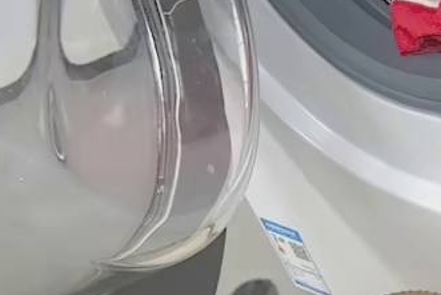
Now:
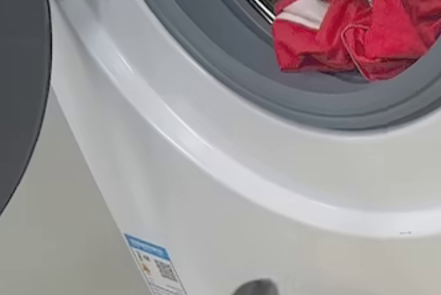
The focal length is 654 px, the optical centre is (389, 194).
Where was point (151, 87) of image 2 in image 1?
[277, 76]
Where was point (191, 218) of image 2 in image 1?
[322, 199]
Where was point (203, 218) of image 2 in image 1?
[333, 199]
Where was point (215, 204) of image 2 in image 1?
[344, 187]
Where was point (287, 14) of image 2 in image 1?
out of view
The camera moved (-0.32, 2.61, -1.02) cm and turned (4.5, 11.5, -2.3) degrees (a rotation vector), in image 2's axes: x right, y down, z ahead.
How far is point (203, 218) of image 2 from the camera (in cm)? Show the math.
Same point in image 1: (333, 199)
Lens distortion: small
Without the rotation = (333, 199) rotated by (-4.5, -11.5, 2.3) degrees = (195, 247)
Disparity in y = 247 - 218 = 29 px
Pixels from centre = 247 - 194 = 53 px
Depth = (focal length * move down - pixels from centre * move ahead) / disparity = (654 * 2.61 - 53 * (-1.02)) / 29 = (1706.94 - (-54.06)) / 29 = 1761 / 29 = 60.7 cm
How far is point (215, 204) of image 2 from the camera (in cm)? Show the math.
Same point in image 1: (344, 187)
Lens distortion: small
Without the rotation = (344, 187) rotated by (-4.5, -11.5, 2.3) degrees = (207, 235)
Disparity in y = 235 - 204 = 31 px
Pixels from centre = 235 - 194 = 41 px
Depth = (focal length * move down - pixels from centre * move ahead) / disparity = (654 * 2.61 - 41 * (-1.02)) / 31 = (1706.94 - (-41.82)) / 31 = 1748.76 / 31 = 56.4 cm
